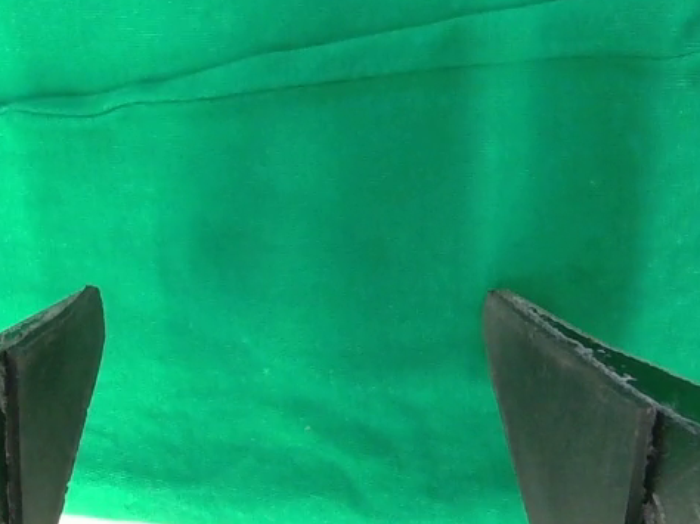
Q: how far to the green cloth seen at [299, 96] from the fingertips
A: About 4.9 centimeters.
